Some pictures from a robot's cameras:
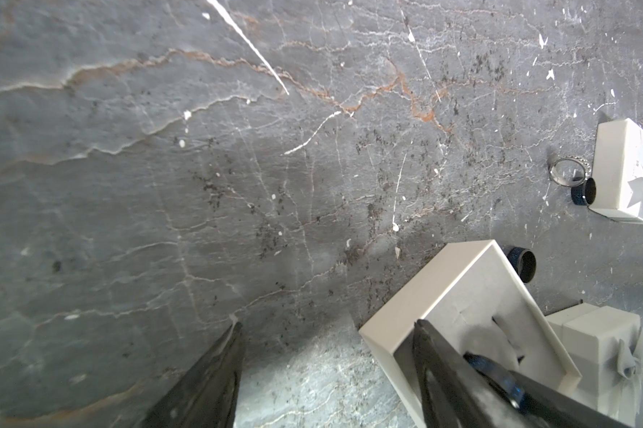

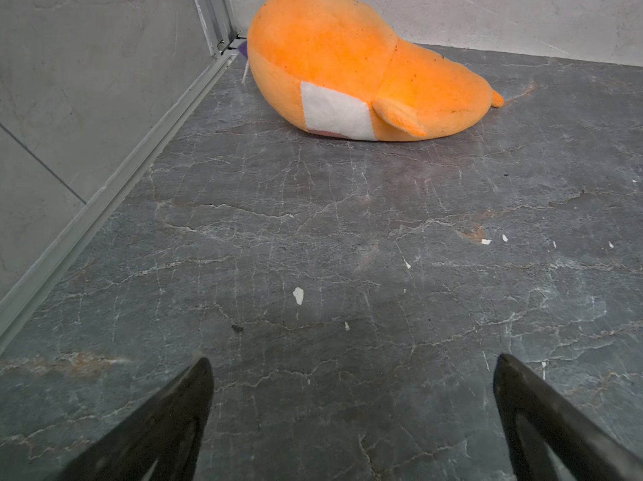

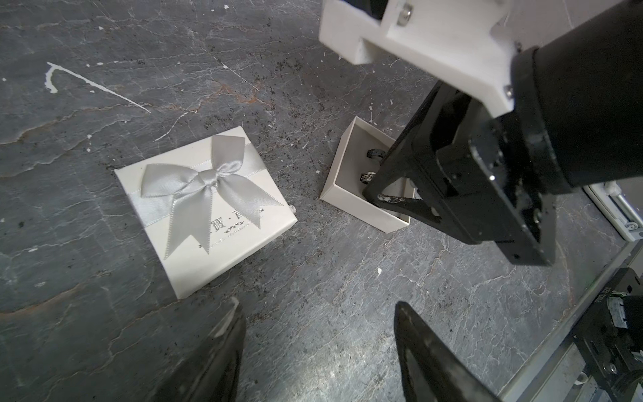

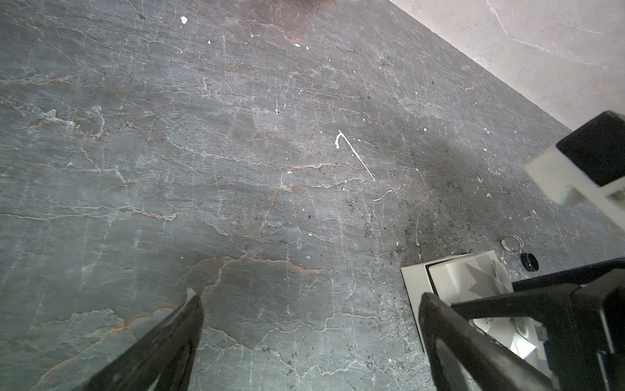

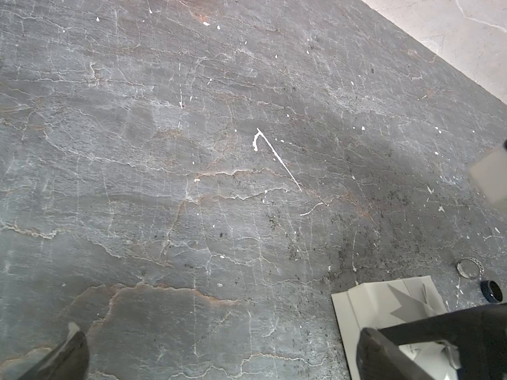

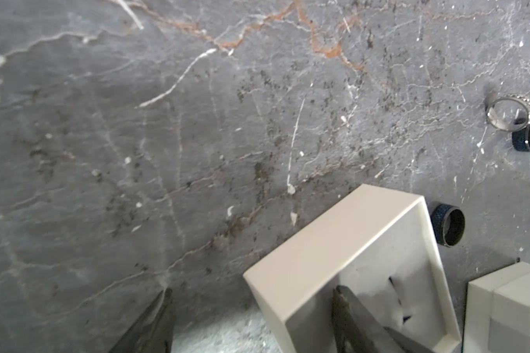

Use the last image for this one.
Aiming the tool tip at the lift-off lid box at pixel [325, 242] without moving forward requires 2.8 cm right and 1.5 cm up.
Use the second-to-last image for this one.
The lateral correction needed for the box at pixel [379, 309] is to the right.
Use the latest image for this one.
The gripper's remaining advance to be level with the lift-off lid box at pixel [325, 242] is 1.5 cm.
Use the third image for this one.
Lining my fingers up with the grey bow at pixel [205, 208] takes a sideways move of 6.6 cm left.
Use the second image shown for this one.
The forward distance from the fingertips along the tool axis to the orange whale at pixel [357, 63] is 15.5 cm.
